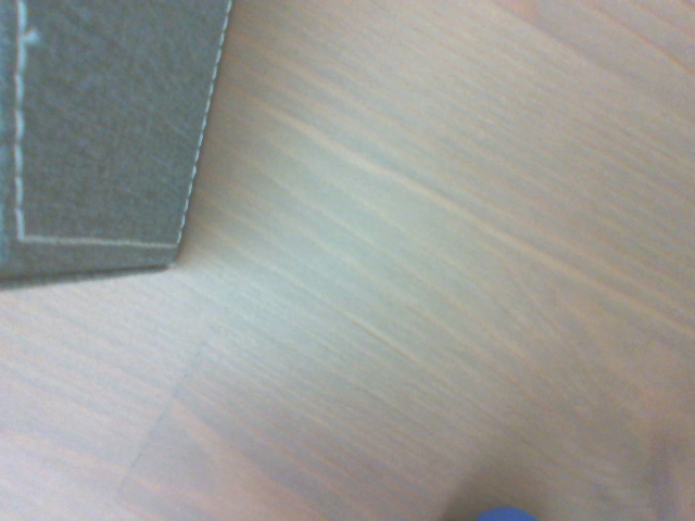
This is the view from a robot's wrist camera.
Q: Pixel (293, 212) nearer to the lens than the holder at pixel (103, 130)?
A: Nope.
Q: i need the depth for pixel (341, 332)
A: Somewhere near 0.159 meters.
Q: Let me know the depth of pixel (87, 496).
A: The camera is 0.160 meters from pixel (87, 496).
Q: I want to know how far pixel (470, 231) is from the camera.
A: Roughly 0.159 meters from the viewpoint.
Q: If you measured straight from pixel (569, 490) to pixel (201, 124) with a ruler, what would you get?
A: ~0.124 meters
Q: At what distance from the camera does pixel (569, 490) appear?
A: It's about 0.162 meters away.
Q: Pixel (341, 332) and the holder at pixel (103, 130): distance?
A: Straight line: 0.079 meters.
